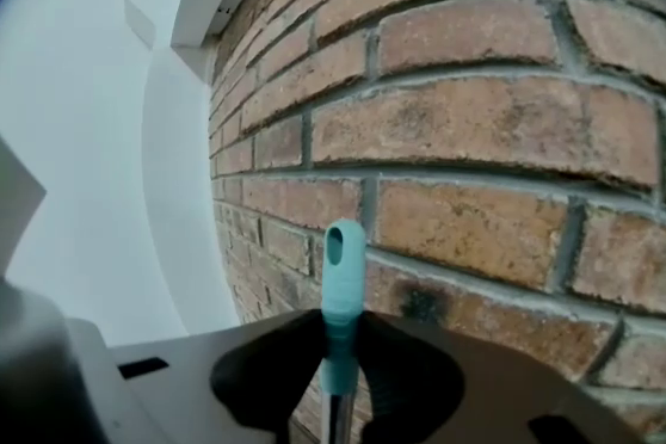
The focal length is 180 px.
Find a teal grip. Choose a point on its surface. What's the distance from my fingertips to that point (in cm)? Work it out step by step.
Where the fingertips would meet: at (330, 304), depth ~ 10.7 cm
Teal grip: at (345, 236), depth ~ 9.5 cm
Ahead = object depth - fingertip depth = 9.5 - 10.7 = -1.2 cm
Right of the fingertips ~ 0.9 cm
Down from the fingertips ~ -4.4 cm
Total distance = sqrt(ahead**2 + right**2 + down**2) = sqrt((-1.2)**2 + 0.9**2 + (-4.4)**2) = 4.6 cm
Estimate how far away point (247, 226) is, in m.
0.282
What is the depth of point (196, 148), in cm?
41.2
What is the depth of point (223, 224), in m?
0.401
